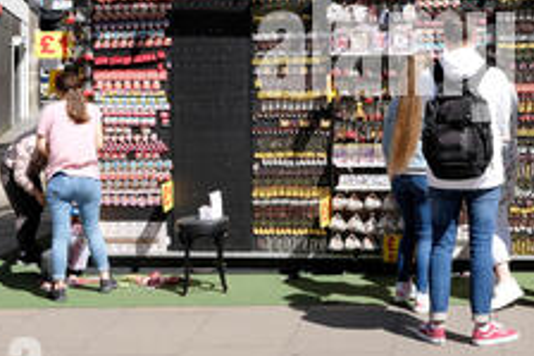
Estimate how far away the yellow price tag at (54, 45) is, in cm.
850.0
